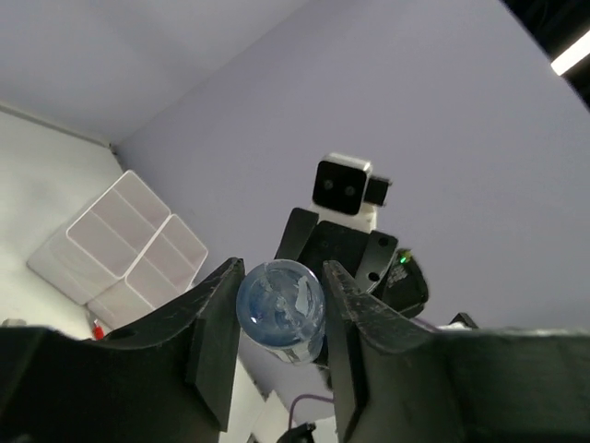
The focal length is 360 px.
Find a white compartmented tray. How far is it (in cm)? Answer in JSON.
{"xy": [93, 249], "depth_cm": 50.2}
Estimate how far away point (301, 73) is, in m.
0.85
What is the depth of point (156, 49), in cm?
71.9
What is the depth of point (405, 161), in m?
0.81
